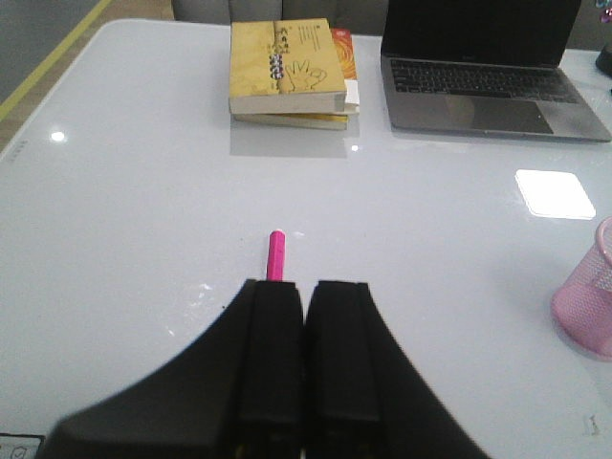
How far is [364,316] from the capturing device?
10.1cm

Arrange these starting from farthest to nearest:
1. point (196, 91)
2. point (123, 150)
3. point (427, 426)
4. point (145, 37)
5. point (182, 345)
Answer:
1. point (145, 37)
2. point (196, 91)
3. point (123, 150)
4. point (182, 345)
5. point (427, 426)

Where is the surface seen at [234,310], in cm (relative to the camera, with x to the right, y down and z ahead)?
(-1.6, 2.2, 10.3)

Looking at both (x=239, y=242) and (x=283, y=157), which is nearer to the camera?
(x=239, y=242)

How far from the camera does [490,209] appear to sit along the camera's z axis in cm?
53.4

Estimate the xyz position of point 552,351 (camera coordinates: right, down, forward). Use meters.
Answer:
(0.212, 0.124, 0.408)

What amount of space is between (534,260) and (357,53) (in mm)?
470

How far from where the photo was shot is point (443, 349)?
40.3 cm

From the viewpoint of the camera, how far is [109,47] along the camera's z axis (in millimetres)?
756

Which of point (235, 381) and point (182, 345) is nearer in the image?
point (235, 381)

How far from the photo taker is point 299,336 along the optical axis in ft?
0.31

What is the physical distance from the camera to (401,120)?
640 millimetres

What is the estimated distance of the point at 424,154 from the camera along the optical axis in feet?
1.98

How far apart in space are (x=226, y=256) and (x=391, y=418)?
1.315 feet

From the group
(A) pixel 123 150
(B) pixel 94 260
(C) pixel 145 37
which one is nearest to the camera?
(B) pixel 94 260

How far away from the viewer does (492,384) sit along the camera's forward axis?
38.3 centimetres

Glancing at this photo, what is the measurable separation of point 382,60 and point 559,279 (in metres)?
0.45

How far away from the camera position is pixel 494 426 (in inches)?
14.14

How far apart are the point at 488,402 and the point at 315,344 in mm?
337

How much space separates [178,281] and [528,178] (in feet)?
1.41

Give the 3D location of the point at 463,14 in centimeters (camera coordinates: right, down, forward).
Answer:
(24.6, -30.4, 74.3)

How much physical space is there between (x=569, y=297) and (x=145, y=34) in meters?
0.73

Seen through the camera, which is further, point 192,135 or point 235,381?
point 192,135
